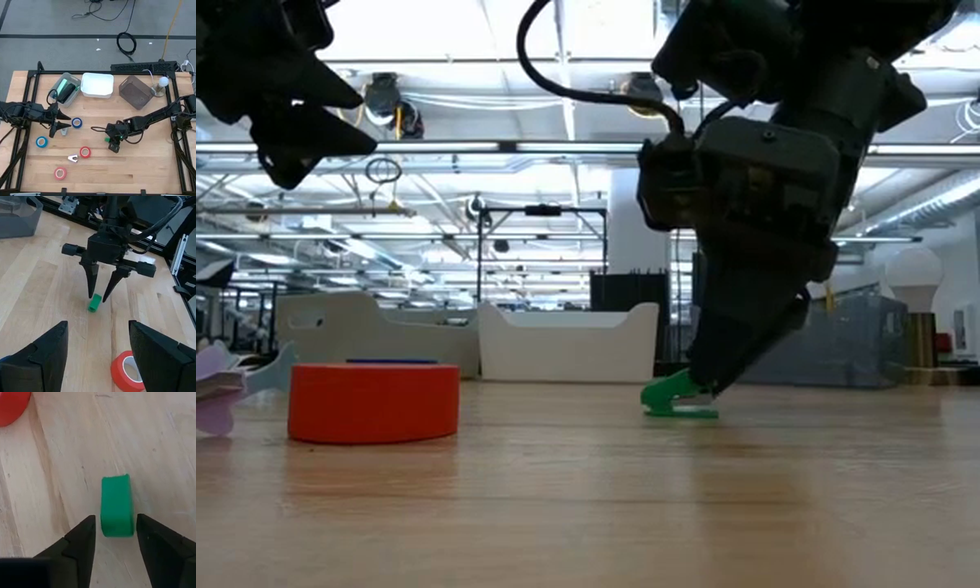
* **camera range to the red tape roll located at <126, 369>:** 29 cm
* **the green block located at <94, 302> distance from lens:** 36 cm
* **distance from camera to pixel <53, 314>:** 32 cm
